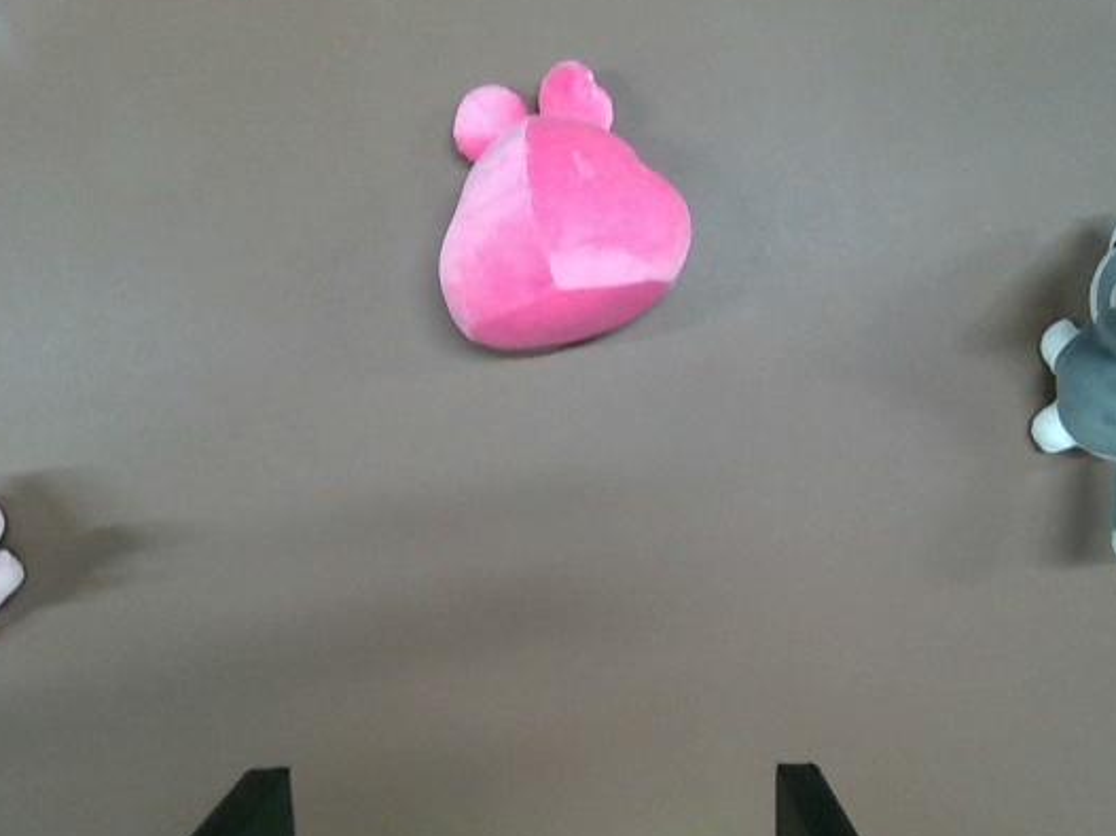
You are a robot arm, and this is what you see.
The real-world width of the pink toy is close to 6in.
From the viewpoint of this photo, the pink toy is 21in away.
